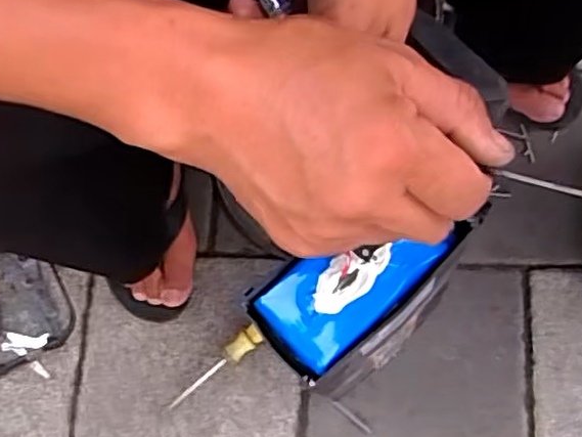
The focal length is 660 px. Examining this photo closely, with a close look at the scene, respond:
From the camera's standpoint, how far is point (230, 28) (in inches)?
11.11

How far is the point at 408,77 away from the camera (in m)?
0.28

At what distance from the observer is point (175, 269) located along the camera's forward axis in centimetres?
76.1

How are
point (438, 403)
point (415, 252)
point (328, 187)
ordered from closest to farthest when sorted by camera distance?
point (328, 187) → point (415, 252) → point (438, 403)

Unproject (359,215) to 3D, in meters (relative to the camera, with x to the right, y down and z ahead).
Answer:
(0.029, -0.001, 0.274)

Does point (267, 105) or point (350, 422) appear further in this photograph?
point (350, 422)

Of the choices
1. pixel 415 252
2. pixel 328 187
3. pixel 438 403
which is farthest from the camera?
pixel 438 403

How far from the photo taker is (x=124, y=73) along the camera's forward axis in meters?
0.28

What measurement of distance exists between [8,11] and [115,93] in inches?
2.01

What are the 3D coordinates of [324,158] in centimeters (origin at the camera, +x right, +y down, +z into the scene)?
(1.4, -2.4, 26.4)

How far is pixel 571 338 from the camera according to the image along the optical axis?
0.70 m

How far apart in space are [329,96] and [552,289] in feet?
1.79

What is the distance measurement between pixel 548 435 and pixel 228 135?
0.56 metres

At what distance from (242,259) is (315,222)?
52.5cm

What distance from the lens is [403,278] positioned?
434mm

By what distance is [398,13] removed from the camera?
1.188ft

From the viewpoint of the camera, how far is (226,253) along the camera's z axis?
80.3cm

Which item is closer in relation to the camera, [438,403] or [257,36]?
[257,36]

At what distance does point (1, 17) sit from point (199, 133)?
88 mm

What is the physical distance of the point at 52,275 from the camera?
2.642 ft

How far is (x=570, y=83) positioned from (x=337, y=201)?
0.60m

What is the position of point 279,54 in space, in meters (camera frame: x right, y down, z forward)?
(-0.004, -0.067, 0.277)

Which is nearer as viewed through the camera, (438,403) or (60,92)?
(60,92)
